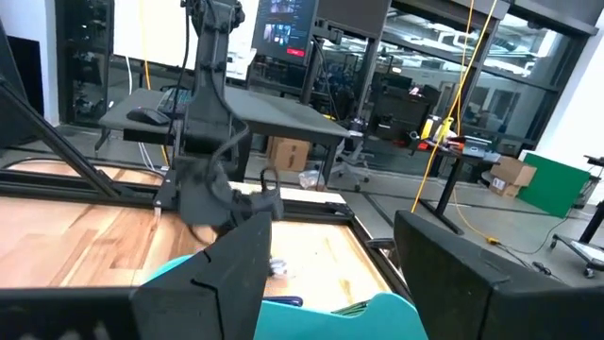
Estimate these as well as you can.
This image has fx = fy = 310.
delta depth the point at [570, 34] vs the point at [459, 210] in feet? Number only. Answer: 2
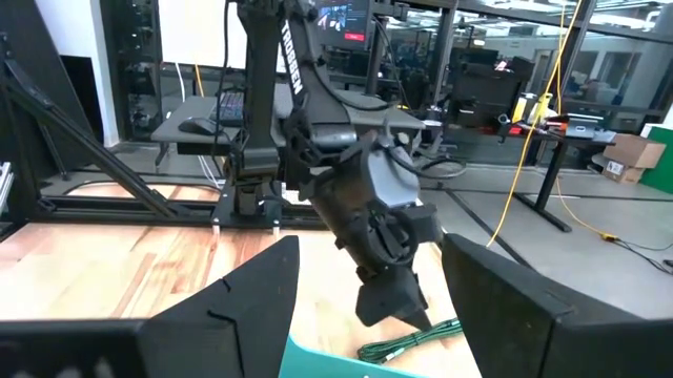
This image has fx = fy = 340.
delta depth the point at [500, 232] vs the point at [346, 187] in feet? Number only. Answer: 7
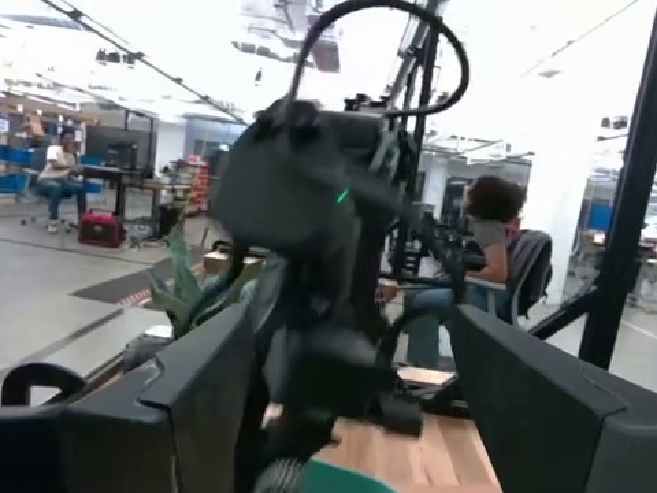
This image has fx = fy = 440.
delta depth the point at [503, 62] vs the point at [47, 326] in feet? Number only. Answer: 6
